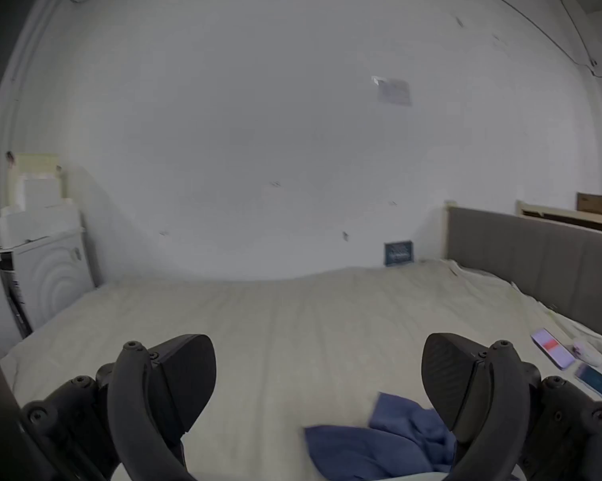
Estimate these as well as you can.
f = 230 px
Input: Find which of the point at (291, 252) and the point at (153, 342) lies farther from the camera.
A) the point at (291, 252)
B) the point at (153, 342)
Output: A
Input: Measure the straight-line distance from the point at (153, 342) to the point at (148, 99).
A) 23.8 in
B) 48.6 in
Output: B
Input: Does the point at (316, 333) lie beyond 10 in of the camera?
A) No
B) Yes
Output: B
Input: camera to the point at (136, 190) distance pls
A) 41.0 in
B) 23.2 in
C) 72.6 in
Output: A
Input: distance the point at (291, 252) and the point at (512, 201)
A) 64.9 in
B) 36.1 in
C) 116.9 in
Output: A
